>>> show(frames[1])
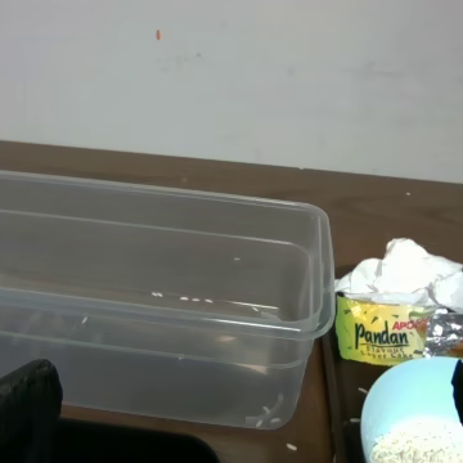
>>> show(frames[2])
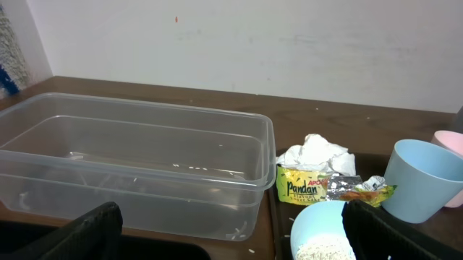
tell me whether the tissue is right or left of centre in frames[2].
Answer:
right
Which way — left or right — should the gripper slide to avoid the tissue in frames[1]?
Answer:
left
